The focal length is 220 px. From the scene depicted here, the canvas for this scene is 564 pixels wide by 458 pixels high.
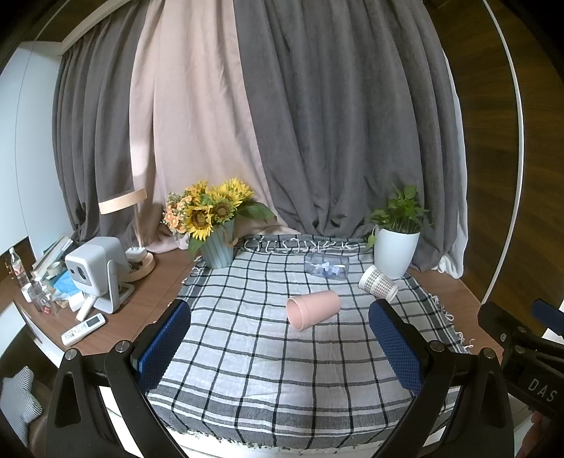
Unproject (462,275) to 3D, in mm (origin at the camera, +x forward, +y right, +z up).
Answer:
(518, 606, -122)

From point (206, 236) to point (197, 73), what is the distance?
0.548 m

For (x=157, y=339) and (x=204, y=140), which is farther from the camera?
(x=204, y=140)

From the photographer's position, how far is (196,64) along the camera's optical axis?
1.670ft

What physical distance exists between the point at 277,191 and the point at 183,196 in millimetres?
327

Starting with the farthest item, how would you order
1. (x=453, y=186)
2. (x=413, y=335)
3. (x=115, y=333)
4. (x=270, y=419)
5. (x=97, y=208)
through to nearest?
(x=97, y=208) → (x=453, y=186) → (x=115, y=333) → (x=270, y=419) → (x=413, y=335)

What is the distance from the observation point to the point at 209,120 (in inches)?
23.75

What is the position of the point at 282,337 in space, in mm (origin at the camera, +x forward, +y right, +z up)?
(414, 6, -204)

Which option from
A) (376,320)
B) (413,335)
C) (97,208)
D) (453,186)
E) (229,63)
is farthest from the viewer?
(97,208)

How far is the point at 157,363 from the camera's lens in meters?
0.066

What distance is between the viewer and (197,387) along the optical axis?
0.968ft

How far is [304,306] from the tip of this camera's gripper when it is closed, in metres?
0.297

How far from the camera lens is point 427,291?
1.656ft

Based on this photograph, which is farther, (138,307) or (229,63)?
(229,63)

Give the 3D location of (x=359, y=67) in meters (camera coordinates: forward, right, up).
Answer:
(0.462, 0.241, 0.513)

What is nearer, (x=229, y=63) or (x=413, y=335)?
(x=413, y=335)

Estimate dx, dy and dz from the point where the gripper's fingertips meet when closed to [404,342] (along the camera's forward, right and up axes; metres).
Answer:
(-0.063, 0.050, -0.006)

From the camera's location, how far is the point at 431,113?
413mm

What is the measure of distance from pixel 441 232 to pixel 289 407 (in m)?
0.613

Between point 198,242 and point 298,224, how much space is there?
36.9 cm

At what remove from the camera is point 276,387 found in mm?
305

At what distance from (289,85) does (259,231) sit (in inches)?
20.19

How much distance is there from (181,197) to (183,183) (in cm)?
15.4

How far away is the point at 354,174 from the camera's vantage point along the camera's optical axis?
59.9 cm

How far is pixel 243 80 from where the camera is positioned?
0.583 metres

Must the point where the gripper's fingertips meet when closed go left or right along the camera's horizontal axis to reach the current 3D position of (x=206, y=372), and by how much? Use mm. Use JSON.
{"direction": "left", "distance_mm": 134}

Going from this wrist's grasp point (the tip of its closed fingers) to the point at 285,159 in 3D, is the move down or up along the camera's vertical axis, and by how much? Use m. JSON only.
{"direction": "up", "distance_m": 0.279}
